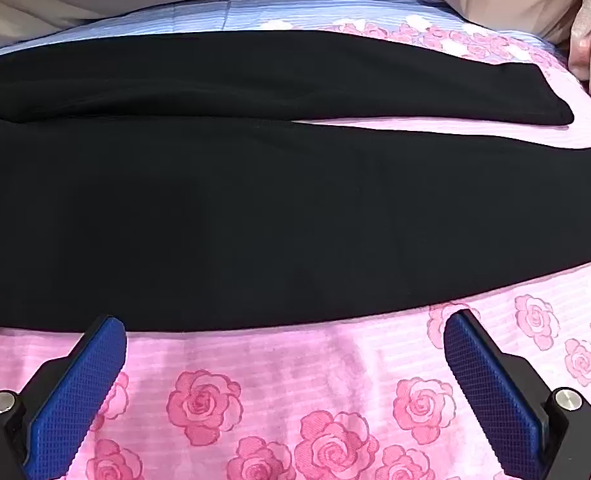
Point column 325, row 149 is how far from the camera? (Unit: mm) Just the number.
285
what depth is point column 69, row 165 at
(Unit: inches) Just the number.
10.1
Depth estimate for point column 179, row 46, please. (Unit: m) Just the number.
0.336
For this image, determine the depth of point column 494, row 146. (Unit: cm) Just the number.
30.1
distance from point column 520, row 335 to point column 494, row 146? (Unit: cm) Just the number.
17.1
